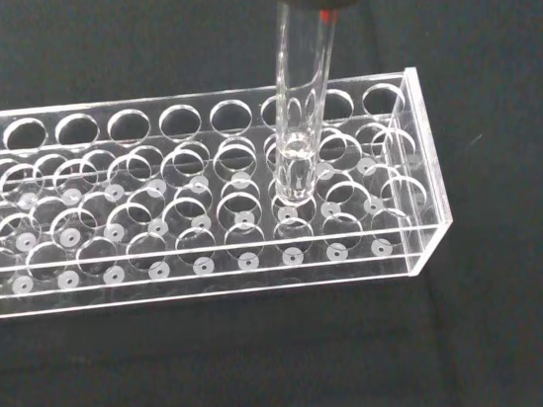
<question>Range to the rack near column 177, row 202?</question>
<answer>Around 32.6 centimeters.</answer>
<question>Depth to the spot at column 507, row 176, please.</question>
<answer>Around 34.8 centimeters.</answer>
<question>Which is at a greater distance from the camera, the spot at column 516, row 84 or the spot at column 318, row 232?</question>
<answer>The spot at column 516, row 84.</answer>
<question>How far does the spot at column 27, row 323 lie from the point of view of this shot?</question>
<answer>Around 31.6 centimeters.</answer>
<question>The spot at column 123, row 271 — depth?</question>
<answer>Around 32.0 centimeters.</answer>
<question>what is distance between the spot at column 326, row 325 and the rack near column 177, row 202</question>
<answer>Around 10.3 centimeters.</answer>
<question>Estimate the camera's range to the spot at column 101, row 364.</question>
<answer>Around 30.6 centimeters.</answer>
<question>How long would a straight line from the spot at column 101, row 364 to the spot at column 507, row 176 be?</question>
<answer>Around 24.4 centimeters.</answer>
